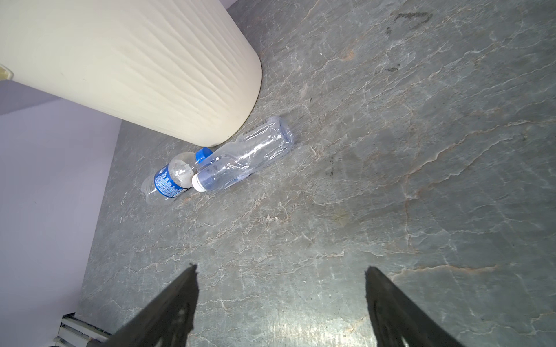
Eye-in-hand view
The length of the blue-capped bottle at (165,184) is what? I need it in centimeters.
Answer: 15.8
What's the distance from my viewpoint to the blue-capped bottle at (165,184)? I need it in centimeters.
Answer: 35.5
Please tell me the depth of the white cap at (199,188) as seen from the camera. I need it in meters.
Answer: 0.326
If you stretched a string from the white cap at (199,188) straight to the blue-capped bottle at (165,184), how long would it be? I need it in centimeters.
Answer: 8.2
